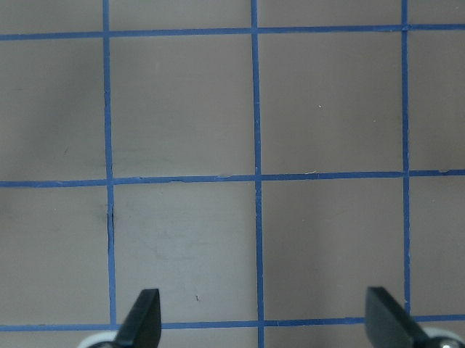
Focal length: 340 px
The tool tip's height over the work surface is 38.3cm.
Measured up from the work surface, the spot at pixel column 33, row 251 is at 0.0cm.
